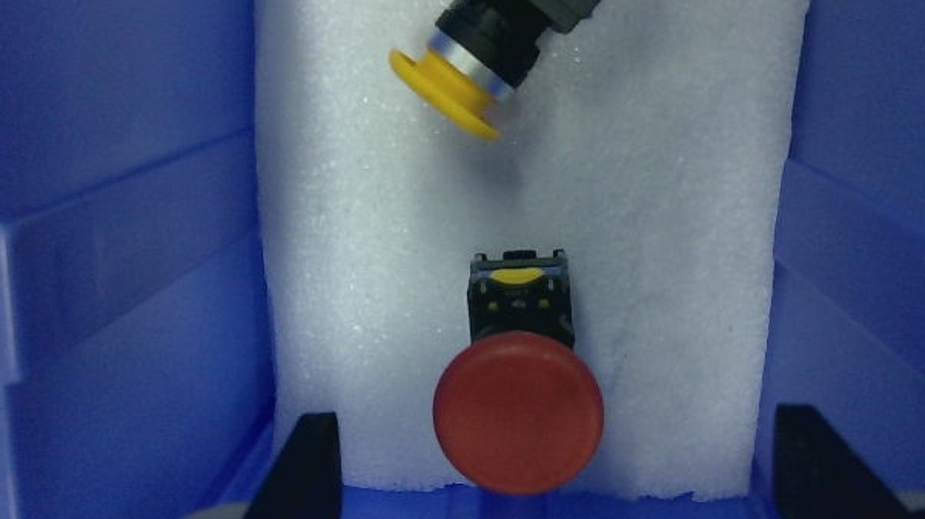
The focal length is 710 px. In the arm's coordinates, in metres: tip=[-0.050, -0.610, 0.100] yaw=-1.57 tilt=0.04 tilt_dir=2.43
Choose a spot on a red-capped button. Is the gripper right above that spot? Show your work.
Red-capped button: at (518, 421)
Going straight down, the gripper lands at: (551, 428)
Error right in the picture ≈ -0.007 m
Error up in the picture ≈ 0.004 m
Picture right, in the arm's axes = (cos(yaw), sin(yaw)) = (cos(-1.57), sin(-1.57)) = (0.001, -1.000)
Picture up, in the arm's axes = (-sin(yaw), cos(yaw)) = (1.000, 0.001)
Move = error right × picture right + error up × picture up = -0.007 × (0.001, -1.000) + 0.004 × (1.000, 0.001) = (0.004, 0.007) m
Goal = tip + move = (-0.050, -0.610) + (0.004, 0.007) = (-0.046, -0.603) m
Length of the move = √(0.004² + 0.007²) = 0.008 m
Lined up (within 0.02 m)? 0.008 < 0.02, so yes
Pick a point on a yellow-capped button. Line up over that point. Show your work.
Yellow-capped button: at (521, 33)
Going straight down, the gripper lands at: (551, 428)
Error right in the picture ≈ -0.005 m
Error up in the picture ≈ 0.090 m
Picture right, in the arm's axes = (cos(yaw), sin(yaw)) = (cos(-1.57), sin(-1.57)) = (0.001, -1.000)
Picture up, in the arm's axes = (-sin(yaw), cos(yaw)) = (1.000, 0.001)
Move = error right × picture right + error up × picture up = -0.005 × (0.001, -1.000) + 0.090 × (1.000, 0.001) = (0.090, 0.005) m
Goal = tip + move = (-0.050, -0.610) + (0.090, 0.005) = (0.040, -0.605) m
Length of the move = √(0.090² + 0.005²) = 0.090 m
Lined up before moving (within 0.02 m)? 0.090 ≥ 0.02, so no
